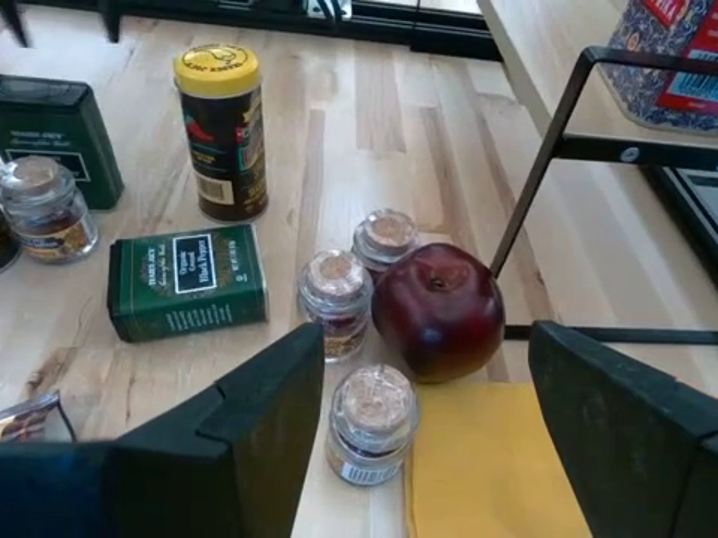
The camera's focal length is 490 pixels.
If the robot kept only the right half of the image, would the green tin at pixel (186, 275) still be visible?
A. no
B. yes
A.
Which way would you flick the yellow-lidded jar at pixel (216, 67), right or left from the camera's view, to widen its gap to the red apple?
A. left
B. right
A.
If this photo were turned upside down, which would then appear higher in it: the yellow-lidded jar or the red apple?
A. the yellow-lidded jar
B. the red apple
B.
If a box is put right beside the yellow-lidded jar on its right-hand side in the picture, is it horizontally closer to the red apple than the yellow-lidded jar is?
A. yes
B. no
A.
